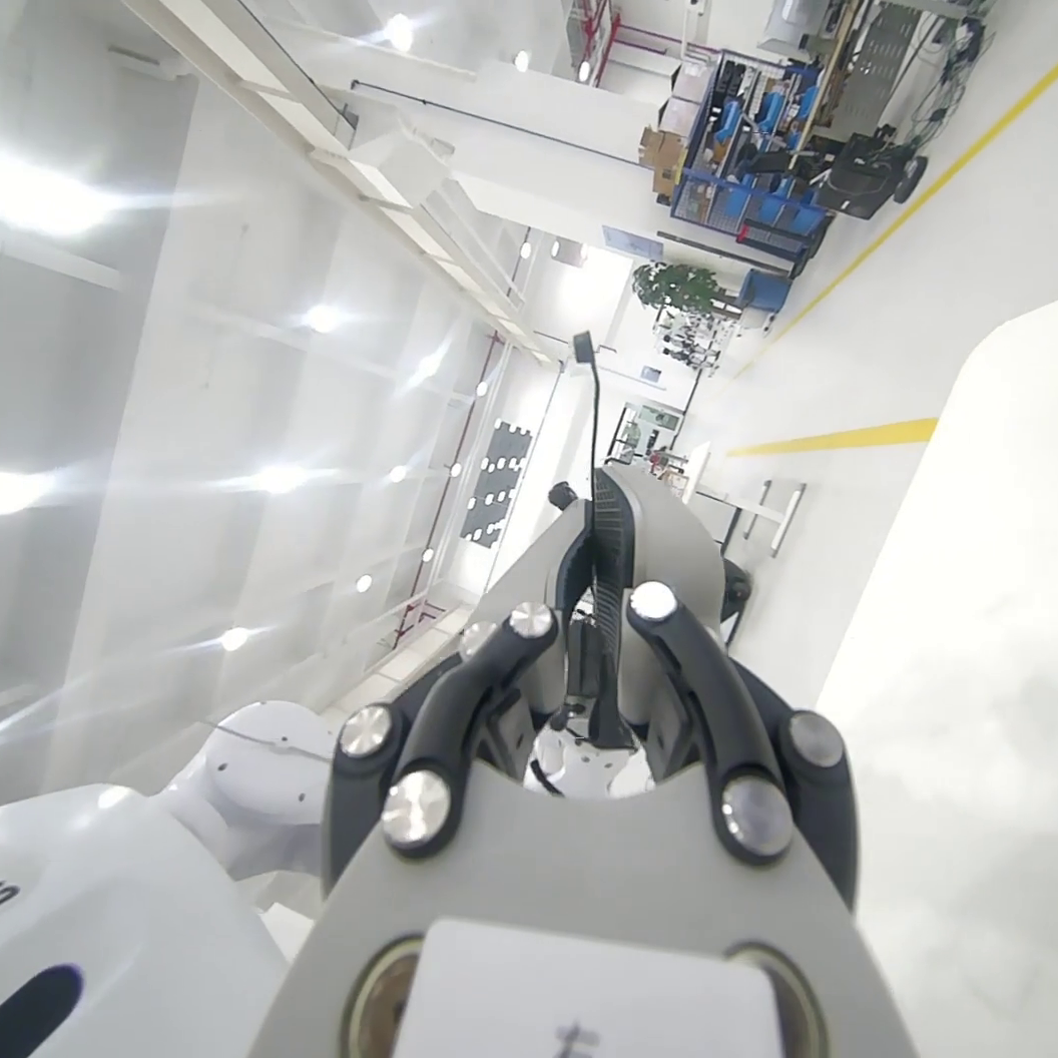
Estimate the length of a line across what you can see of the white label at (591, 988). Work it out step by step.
Real size ≈ 3.7 cm
Edge pixels: (411, 988), (773, 988)
Size in pixels = 773 - 411 = 362 px
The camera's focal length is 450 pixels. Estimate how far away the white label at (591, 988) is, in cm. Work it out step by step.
Depth = focal length · real size / size in pixels = 450 · 3.7 / 362 = 4.6 cm
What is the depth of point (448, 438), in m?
7.437
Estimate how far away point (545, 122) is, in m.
4.341
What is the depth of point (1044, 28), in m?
1.917
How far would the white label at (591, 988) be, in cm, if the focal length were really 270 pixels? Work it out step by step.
Depth = focal length · real size / size in pixels = 270 · 3.7 / 362 = 2.8 cm
